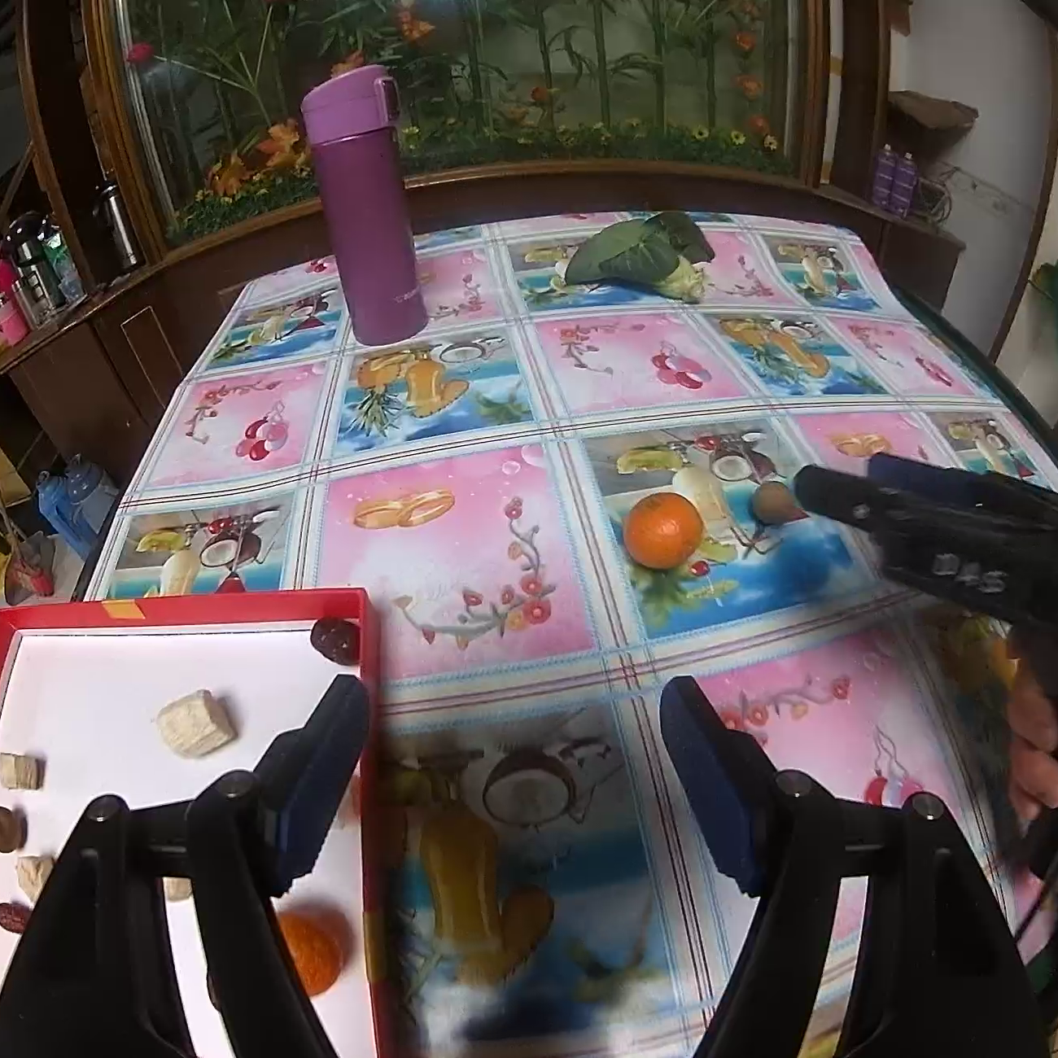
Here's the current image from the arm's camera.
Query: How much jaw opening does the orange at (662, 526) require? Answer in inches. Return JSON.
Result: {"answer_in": 1.4}
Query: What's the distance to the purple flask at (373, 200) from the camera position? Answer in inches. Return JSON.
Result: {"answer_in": 11.0}
